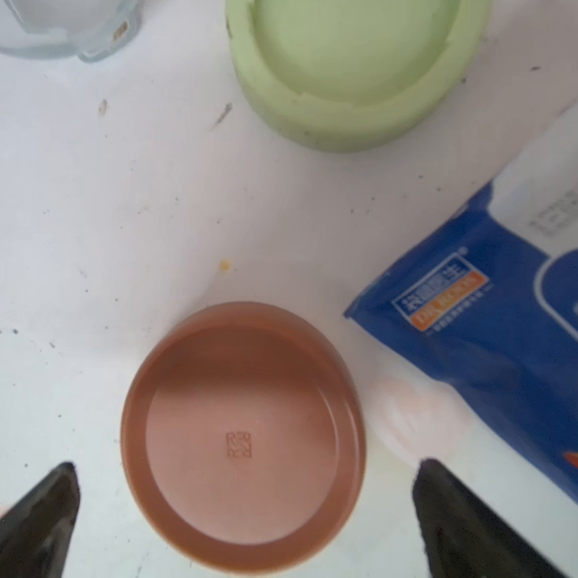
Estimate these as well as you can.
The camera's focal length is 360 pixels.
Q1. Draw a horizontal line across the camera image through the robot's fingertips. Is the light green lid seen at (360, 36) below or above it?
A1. above

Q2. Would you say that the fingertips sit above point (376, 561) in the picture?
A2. yes

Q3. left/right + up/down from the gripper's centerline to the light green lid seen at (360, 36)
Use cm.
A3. 3.8cm to the right, then 10.0cm up

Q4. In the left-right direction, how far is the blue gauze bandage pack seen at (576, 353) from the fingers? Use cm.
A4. 8.5cm to the right

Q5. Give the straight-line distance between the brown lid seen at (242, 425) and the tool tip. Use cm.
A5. roughly 2.4cm

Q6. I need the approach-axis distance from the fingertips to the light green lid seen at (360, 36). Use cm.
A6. roughly 8.2cm

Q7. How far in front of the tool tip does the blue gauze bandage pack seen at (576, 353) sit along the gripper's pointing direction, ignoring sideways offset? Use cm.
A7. roughly 1.2cm

